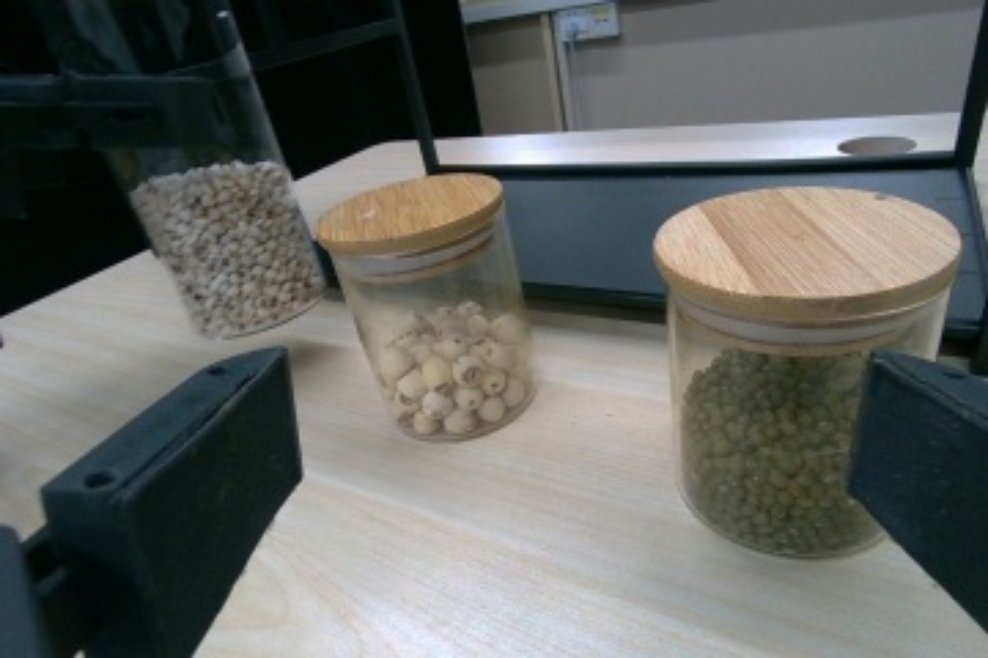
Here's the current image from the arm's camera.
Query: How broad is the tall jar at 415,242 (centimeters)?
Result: About 6.2 centimeters, judging by the image.
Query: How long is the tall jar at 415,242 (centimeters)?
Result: About 10.3 centimeters, I think.
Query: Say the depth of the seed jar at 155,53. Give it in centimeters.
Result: 22.8 centimeters.
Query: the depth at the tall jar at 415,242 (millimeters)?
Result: It's roughly 191 millimeters from the lens.
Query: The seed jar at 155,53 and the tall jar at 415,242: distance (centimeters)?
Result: The distance is about 13.8 centimeters.
